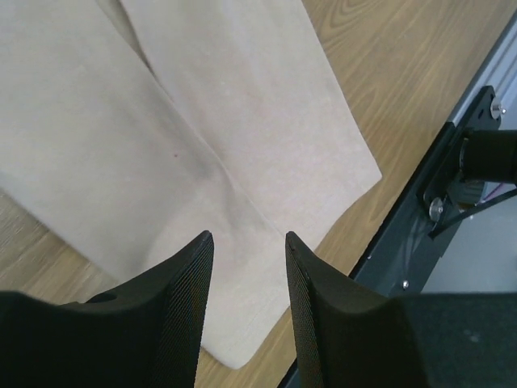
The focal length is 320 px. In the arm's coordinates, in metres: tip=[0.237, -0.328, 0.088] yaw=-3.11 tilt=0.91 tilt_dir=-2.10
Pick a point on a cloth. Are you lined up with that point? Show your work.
Cloth: pixel (245, 149)
Spot straight below the gripper: (189, 213)
Error right in the picture ≈ 0.043 m
Error up in the picture ≈ 0.042 m
Picture right, in the arm's axes = (cos(yaw), sin(yaw)) = (cos(-3.11), sin(-3.11)) = (-1.000, -0.032)
Picture up, in the arm's axes = (-sin(yaw), cos(yaw)) = (0.032, -1.000)
Move = error right × picture right + error up × picture up = 0.043 × (-1.000, -0.032) + 0.042 × (0.032, -1.000) = (-0.042, -0.043) m
New position = tip + move = (0.237, -0.328) + (-0.042, -0.043) = (0.195, -0.371) m
Distance to move = √((-0.042)² + (-0.043)²) = 0.060 m
Lined up (within 0.02 m)? 0.060 ≥ 0.02, so no
